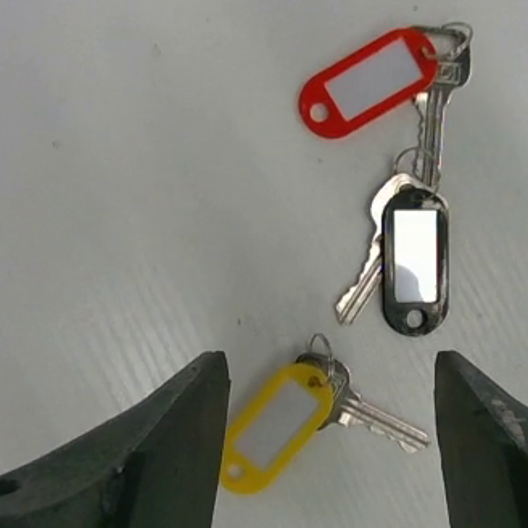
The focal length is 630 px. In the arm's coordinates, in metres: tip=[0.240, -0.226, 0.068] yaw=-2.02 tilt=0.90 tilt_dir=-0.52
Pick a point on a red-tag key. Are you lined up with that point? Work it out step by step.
Red-tag key: pixel (375, 79)
Spot straight below the gripper: (315, 345)
Gap right in the image ≈ 0.020 m
Gap up in the image ≈ 0.086 m
Image right, in the arm's axes = (cos(yaw), sin(yaw)) = (cos(-2.02), sin(-2.02)) = (-0.434, -0.901)
Image up, in the arm's axes = (-sin(yaw), cos(yaw)) = (0.901, -0.434)
Move = gap right · image right + gap up · image up = 0.020 · (-0.434, -0.901) + 0.086 · (0.901, -0.434) = (0.069, -0.055) m
Goal = tip + move = (0.240, -0.226) + (0.069, -0.055) = (0.309, -0.281) m
Length of the move = √(0.069² + (-0.055)²) = 0.088 m
Lined up (within 0.02 m)? 0.088 ≥ 0.02, so no
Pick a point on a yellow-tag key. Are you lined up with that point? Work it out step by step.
Yellow-tag key: pixel (297, 416)
Spot straight below the gripper: (315, 345)
Gap right in the image ≈ -0.006 m
Gap up in the image ≈ -0.022 m
Image right, in the arm's axes = (cos(yaw), sin(yaw)) = (cos(-2.02), sin(-2.02)) = (-0.434, -0.901)
Image up, in the arm's axes = (-sin(yaw), cos(yaw)) = (0.901, -0.434)
Move = gap right · image right + gap up · image up = -0.006 · (-0.434, -0.901) + (-0.022) · (0.901, -0.434) = (-0.017, 0.015) m
Goal = tip + move = (0.240, -0.226) + (-0.017, 0.015) = (0.223, -0.211) m
Length of the move = √((-0.017)² + 0.015²) = 0.023 m
Lined up (within 0.02 m)? 0.023 ≥ 0.02, so no
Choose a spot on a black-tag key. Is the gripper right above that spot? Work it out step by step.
Black-tag key: pixel (414, 266)
Spot straight below the gripper: (315, 345)
Gap right in the image ≈ 0.032 m
Gap up in the image ≈ 0.025 m
Image right, in the arm's axes = (cos(yaw), sin(yaw)) = (cos(-2.02), sin(-2.02)) = (-0.434, -0.901)
Image up, in the arm's axes = (-sin(yaw), cos(yaw)) = (0.901, -0.434)
Move = gap right · image right + gap up · image up = 0.032 · (-0.434, -0.901) + 0.025 · (0.901, -0.434) = (0.009, -0.040) m
Goal = tip + move = (0.240, -0.226) + (0.009, -0.040) = (0.249, -0.266) m
Length of the move = √(0.009² + (-0.040)²) = 0.041 m
Lined up (within 0.02 m)? 0.041 ≥ 0.02, so no
